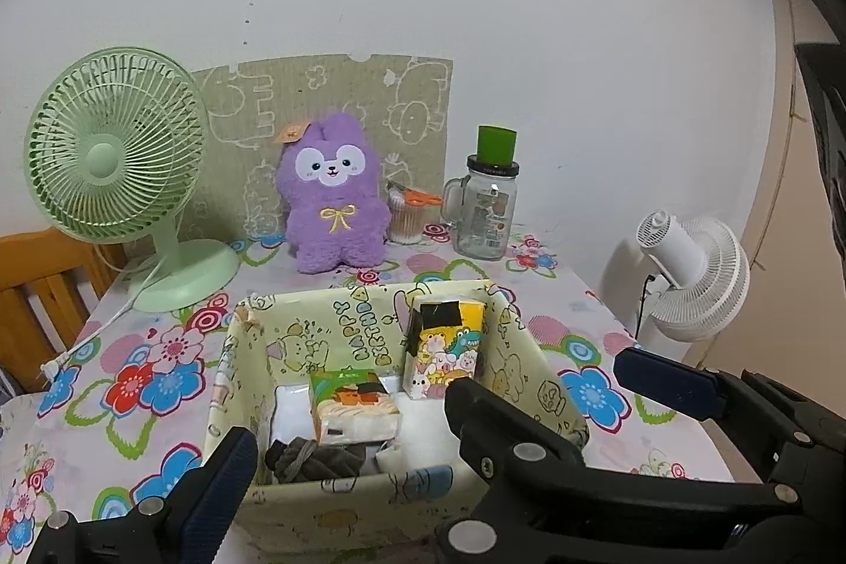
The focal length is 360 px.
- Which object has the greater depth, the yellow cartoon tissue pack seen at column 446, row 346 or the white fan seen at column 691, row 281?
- The white fan, it's more distant.
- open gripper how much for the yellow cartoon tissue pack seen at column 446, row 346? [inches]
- About 2.1 inches, judging by the image.
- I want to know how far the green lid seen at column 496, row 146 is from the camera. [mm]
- Roughly 405 millimeters from the viewpoint.
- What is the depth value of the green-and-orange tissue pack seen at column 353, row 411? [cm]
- Maybe 22.6 centimeters.
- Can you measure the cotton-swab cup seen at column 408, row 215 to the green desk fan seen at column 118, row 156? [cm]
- I get 38.4 centimeters.
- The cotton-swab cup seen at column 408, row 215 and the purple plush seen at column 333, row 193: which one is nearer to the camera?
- The purple plush sits closer.
